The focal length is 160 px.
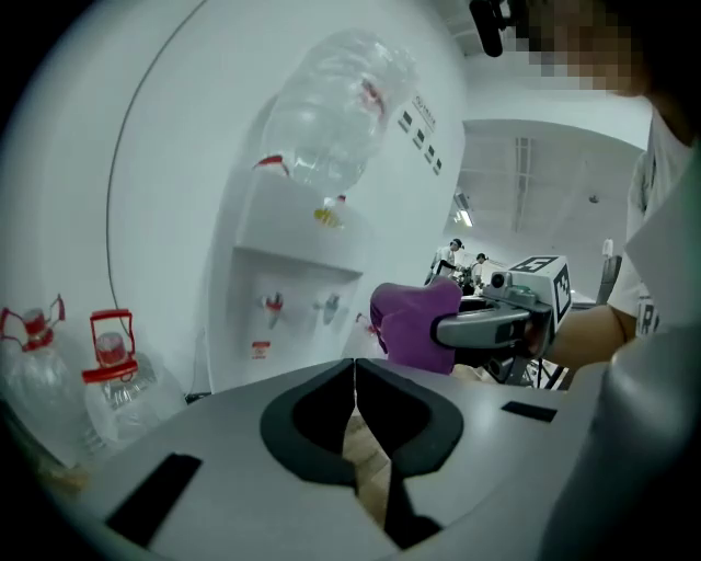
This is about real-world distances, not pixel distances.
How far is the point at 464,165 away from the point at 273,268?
436.2 centimetres

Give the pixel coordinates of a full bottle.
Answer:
[341, 111]

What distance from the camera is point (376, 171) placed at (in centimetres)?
59.6

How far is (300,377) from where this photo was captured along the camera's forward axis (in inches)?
3.07

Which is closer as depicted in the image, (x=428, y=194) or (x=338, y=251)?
(x=338, y=251)

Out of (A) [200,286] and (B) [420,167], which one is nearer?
(A) [200,286]

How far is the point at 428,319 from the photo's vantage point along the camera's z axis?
5.25 inches

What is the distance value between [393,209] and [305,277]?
0.628 meters

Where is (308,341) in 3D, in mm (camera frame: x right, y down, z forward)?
(-96, 138, 352)

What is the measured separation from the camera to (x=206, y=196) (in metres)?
0.290

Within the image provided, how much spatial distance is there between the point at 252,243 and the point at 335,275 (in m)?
0.173

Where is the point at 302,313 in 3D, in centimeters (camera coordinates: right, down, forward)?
(-9.7, 6.8, 32.0)

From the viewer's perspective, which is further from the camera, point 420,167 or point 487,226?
point 487,226

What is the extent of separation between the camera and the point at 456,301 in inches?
5.30

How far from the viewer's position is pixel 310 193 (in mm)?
212

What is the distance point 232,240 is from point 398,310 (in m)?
0.203

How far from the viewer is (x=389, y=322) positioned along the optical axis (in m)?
0.150

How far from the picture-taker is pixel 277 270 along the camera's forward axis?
0.233 metres
